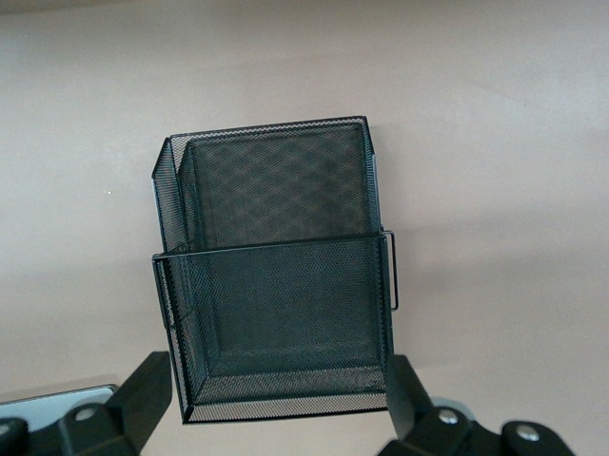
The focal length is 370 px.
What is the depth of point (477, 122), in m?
0.510
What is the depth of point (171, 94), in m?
0.516
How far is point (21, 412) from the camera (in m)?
0.586
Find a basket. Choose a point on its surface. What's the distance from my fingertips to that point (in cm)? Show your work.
Where the fingertips would meet: pixel (282, 363), depth ≈ 16.4 cm
Basket: pixel (271, 270), depth ≈ 54.2 cm
Forward = object depth − fingertip depth = 54.2 − 16.4 = 37.8 cm
Right of the fingertips ≈ -4.1 cm
Down from the fingertips ≈ 0.0 cm
Distance = √(forward² + right² + down²) = √(37.8² + (-4.1)² + 0.0²) = 38.0 cm
